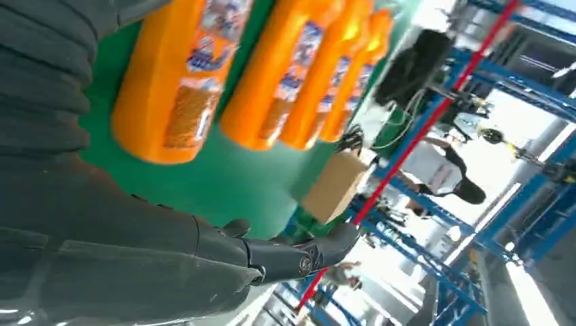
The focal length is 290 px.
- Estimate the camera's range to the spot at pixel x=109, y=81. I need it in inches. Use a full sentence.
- From where the picture was taken, the spot at pixel x=109, y=81 is about 10.5 inches away.
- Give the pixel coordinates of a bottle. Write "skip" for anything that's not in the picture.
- x=180, y=81
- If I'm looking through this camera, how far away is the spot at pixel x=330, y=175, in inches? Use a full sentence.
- In this image, the depth of the spot at pixel x=330, y=175 is roughly 38.7 inches.
